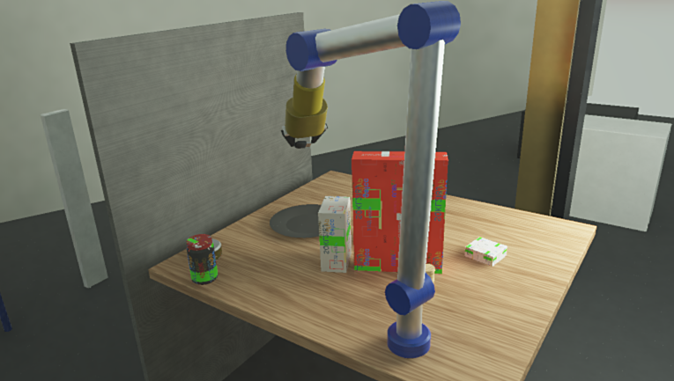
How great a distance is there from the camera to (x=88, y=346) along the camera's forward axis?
2.048 m

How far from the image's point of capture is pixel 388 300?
100.5 centimetres

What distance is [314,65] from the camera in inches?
35.81

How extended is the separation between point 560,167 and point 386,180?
1.369 metres

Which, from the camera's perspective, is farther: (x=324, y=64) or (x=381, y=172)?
(x=381, y=172)

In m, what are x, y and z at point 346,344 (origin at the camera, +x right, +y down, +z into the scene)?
(0.020, 0.313, 1.063)

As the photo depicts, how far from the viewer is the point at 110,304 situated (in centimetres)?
230.5

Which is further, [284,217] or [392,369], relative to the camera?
[284,217]

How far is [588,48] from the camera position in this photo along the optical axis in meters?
2.076

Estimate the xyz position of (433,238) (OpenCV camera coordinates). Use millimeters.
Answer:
(233, 117, 1261)

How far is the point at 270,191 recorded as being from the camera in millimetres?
1876

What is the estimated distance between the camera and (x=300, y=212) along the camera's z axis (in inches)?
64.40

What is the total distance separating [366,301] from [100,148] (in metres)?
0.752

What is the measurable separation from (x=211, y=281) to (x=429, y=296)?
0.563 meters

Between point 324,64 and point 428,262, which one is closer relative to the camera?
point 324,64

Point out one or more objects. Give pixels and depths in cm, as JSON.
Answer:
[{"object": "box", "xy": [385, 208], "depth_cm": 124.7}, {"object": "plate", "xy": [297, 221], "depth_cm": 158.7}, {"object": "jar", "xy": [202, 259], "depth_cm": 125.0}]

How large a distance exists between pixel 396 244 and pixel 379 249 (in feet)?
0.151

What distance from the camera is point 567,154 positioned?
7.381 ft
